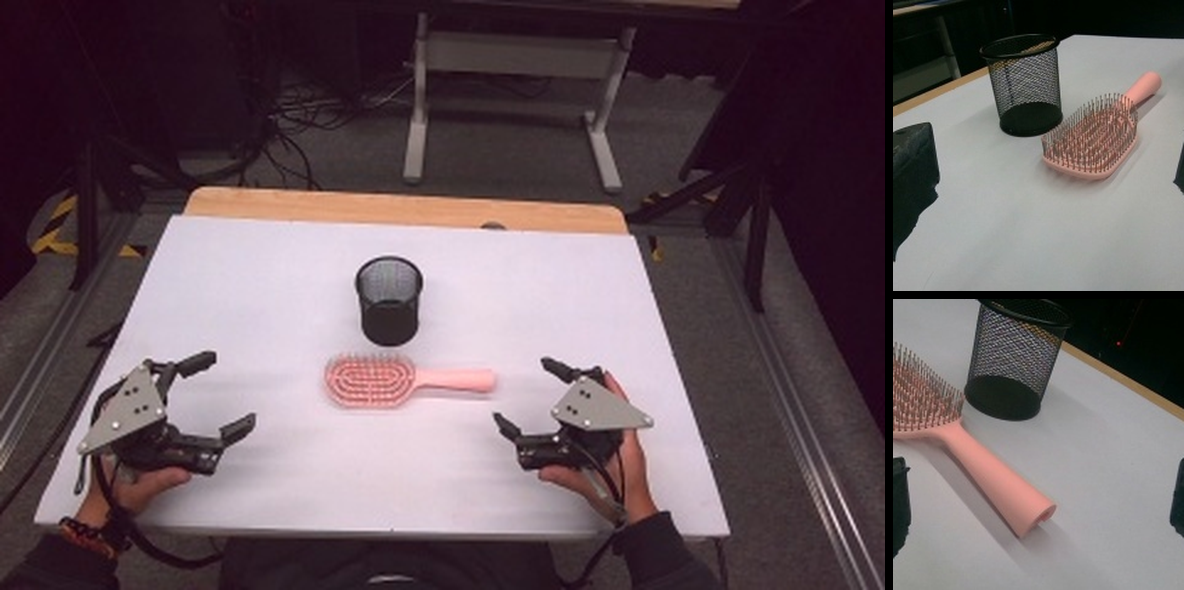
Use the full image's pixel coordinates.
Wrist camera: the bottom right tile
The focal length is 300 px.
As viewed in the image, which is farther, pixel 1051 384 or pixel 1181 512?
pixel 1051 384

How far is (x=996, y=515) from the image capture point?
0.661ft

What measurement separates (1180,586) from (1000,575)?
0.12m

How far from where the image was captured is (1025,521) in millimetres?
180

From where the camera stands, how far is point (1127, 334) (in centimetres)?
200.5

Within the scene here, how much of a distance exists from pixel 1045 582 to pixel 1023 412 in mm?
169

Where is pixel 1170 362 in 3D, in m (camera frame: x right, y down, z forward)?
(0.735, -0.459, 1.762)

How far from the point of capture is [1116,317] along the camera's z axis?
1.92 metres

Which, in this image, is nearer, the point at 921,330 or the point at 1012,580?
the point at 1012,580

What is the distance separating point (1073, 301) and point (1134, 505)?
1.76m

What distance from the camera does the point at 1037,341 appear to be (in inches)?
10.13

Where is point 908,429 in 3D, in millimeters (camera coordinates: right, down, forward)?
(-99, -12, 225)

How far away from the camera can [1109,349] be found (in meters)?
2.07

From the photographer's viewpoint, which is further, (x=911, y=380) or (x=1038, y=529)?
(x=911, y=380)

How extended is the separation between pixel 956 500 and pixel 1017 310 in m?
0.20

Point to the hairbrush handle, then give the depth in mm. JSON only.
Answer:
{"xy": [997, 475], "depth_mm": 196}

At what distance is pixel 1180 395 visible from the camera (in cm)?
172.9

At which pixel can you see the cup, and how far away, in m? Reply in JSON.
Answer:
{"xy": [1015, 349], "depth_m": 0.259}

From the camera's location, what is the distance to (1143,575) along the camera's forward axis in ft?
0.65
